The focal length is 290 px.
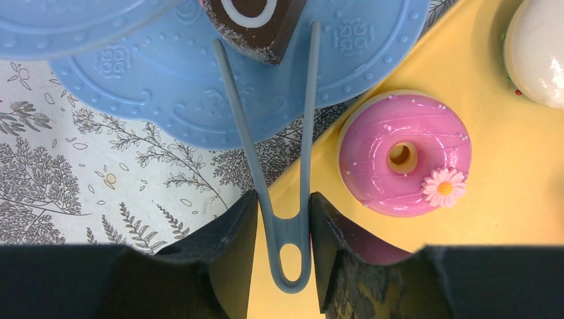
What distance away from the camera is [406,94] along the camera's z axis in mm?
145

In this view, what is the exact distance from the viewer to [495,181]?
169mm

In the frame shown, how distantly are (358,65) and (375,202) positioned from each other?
7.4cm

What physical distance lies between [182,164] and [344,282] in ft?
0.53

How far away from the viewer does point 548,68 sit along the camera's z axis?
131 mm

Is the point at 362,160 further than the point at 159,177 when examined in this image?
No

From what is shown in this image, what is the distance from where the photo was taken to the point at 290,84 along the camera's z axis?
16.6cm

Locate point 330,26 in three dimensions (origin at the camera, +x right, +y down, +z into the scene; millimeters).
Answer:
(26, -78, 164)

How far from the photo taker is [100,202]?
0.692 ft

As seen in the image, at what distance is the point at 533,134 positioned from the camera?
16.1cm

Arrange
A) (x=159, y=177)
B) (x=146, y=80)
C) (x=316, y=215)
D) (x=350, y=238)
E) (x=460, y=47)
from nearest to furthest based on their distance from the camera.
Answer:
(x=350, y=238) < (x=316, y=215) < (x=460, y=47) < (x=146, y=80) < (x=159, y=177)

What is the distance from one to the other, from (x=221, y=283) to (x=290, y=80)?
12.8 centimetres

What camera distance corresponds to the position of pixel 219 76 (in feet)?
0.58

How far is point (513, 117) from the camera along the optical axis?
0.16m

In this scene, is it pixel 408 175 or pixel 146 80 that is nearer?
pixel 408 175

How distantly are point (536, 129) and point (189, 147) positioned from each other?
209mm

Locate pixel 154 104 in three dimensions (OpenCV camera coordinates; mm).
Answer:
(-80, -36, 177)

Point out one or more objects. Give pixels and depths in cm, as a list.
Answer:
- white donut (539,53): 13.1 cm
- pink donut (402,156): 16.8 cm
- brown pastry (253,23): 13.5 cm
